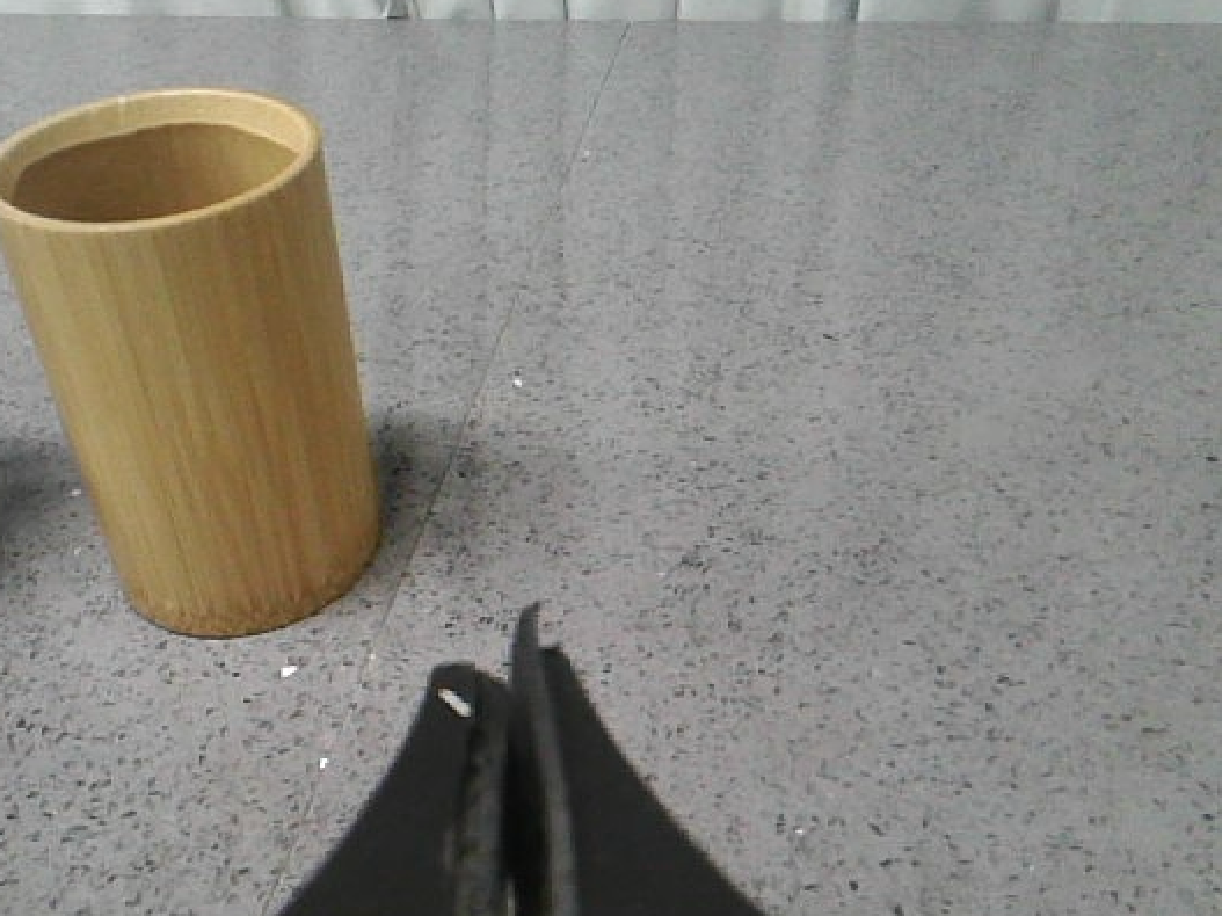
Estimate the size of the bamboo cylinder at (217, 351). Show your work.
True span ≈ 15.0 cm
Edge pixels: (126, 97), (310, 610)
Span in pixels = √((310 - 126)² + (610 - 97)²) = 545 px
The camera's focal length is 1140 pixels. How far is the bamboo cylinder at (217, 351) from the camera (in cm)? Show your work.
Distance from the camera = focal length × true span / span in pixels = 1140 × 15.0 / 545 = 31.4 cm
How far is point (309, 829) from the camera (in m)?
0.27
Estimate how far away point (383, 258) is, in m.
0.50
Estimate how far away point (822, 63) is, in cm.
64.7
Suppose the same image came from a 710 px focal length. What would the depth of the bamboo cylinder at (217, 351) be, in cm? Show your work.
Distance from the camera = focal length × true span / span in pixels = 710 × 15.0 / 545 = 19.5 cm
